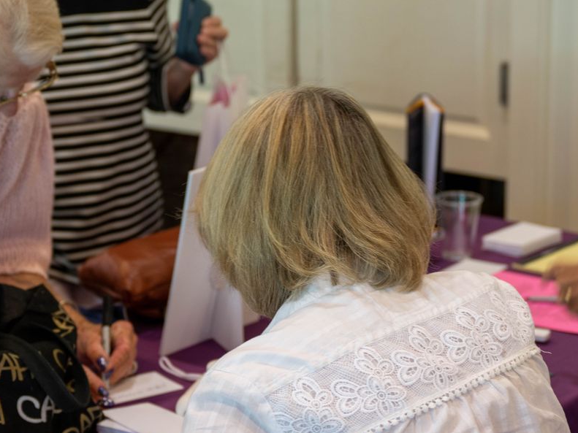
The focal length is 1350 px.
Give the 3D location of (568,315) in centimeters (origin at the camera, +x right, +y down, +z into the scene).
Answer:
(50, 18, 246)

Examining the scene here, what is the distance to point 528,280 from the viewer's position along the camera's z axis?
2.64 m

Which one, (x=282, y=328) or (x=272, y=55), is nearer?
(x=282, y=328)

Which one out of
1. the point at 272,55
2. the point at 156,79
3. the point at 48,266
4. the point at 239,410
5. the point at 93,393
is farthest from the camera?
the point at 272,55

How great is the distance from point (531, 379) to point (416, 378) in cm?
17

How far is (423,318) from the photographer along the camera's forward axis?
1453 mm

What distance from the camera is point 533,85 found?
10.9ft

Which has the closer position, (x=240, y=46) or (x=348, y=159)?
(x=348, y=159)

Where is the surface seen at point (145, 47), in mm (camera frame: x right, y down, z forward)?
(-311, -366, 2909)

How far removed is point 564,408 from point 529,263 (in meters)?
0.71

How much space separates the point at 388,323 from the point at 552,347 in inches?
37.9

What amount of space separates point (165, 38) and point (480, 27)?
0.85 meters

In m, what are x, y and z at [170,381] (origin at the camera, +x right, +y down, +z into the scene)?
(-0.19, 0.26, 2.15)

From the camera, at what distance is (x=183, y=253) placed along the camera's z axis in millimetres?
2173

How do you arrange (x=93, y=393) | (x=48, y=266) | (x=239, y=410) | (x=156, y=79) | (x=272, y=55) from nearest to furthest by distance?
(x=239, y=410) → (x=93, y=393) → (x=48, y=266) → (x=156, y=79) → (x=272, y=55)

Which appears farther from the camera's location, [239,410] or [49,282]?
[49,282]

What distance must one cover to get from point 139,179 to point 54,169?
365 millimetres

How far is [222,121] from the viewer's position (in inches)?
105

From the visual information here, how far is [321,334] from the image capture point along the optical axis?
139 cm

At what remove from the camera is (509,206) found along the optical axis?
344cm

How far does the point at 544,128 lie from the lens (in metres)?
3.36

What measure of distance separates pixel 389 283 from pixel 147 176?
1.60 m

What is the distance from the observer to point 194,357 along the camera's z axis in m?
2.28
